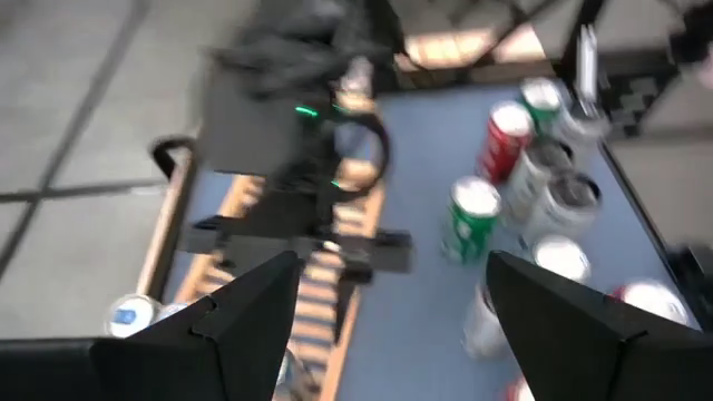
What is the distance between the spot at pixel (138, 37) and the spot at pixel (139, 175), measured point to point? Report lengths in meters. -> Around 1.436 meters, point to point.
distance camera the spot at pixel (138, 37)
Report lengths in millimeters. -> Estimated at 2575 millimeters.
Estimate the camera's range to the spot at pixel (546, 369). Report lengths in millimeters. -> That's 79 millimeters.
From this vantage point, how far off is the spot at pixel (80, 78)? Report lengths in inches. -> Somewhere near 91.2 inches.
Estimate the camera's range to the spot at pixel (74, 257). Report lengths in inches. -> I'd estimate 59.0 inches.
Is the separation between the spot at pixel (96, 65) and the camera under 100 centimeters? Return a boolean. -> False
